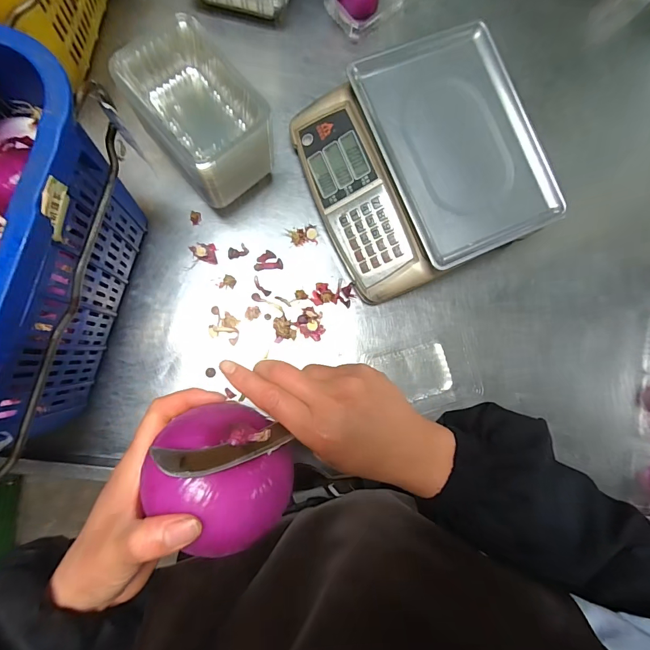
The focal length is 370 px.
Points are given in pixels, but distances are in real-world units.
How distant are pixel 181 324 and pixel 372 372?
41.2 centimetres

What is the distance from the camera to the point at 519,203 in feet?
1.857

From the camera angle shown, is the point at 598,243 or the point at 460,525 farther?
the point at 598,243

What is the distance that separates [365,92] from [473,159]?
0.190 m

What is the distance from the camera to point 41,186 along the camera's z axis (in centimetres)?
31.3

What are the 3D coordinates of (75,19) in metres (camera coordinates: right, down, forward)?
(-0.363, -0.445, 0.535)

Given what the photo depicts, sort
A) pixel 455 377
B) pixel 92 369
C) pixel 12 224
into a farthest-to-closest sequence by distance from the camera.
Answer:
pixel 455 377
pixel 92 369
pixel 12 224

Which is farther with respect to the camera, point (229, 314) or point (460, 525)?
point (229, 314)

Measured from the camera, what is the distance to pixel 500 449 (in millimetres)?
279

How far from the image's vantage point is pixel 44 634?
202mm

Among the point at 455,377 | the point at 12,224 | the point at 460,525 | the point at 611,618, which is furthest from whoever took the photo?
the point at 455,377

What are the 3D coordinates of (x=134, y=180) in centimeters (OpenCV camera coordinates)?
(-31.8, -24.3, 61.6)

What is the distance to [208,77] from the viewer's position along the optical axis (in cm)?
51.3

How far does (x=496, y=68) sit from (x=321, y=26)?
0.312m

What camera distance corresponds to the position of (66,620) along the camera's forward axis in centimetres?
21.1

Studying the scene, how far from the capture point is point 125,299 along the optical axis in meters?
0.586

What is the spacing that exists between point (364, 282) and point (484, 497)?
39.3 cm

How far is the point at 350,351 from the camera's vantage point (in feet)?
2.024

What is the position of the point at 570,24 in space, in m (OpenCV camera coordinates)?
(0.460, -0.562, 0.687)

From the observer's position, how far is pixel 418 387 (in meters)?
0.633

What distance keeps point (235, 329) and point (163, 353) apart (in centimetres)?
11.9

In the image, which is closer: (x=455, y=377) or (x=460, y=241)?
(x=460, y=241)

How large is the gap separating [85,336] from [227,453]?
1.237 feet
